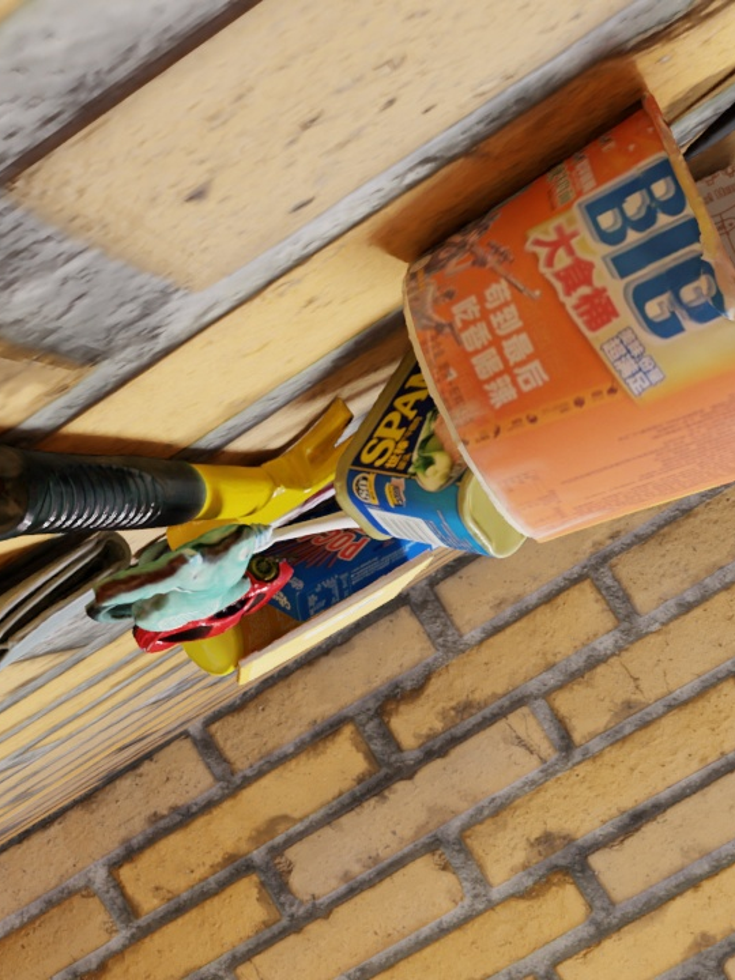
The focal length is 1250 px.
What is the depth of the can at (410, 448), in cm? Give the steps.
Edges: (402, 360), (518, 549)
Physical size parallel to the image plane ~ 10.5 cm
Size in pixels = sqrt((518 - 402)**2 + (549 - 360)**2) = 222 px
Depth = focal length * physical size / size in pixels = 1250 * 10.5 / 222 = 59.1 cm
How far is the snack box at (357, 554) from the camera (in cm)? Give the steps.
Edges: (293, 620), (423, 543)
Physical size parallel to the image plane ~ 10.9 cm
Size in pixels = sqrt((423 - 293)**2 + (620 - 543)**2) = 151 px
Depth = focal length * physical size / size in pixels = 1250 * 10.9 / 151 = 90.2 cm
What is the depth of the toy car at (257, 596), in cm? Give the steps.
Edges: (140, 649), (290, 564)
Physical size parallel to the image plane ~ 10.5 cm
Size in pixels = sqrt((290 - 140)**2 + (649 - 564)**2) = 172 px
Depth = focal length * physical size / size in pixels = 1250 * 10.5 / 172 = 76.3 cm
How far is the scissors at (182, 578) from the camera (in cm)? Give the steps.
Edges: (90, 605), (275, 540)
Physical size parallel to the image plane ~ 12.3 cm
Size in pixels = sqrt((275 - 90)**2 + (605 - 540)**2) = 196 px
Depth = focal length * physical size / size in pixels = 1250 * 12.3 / 196 = 78.4 cm
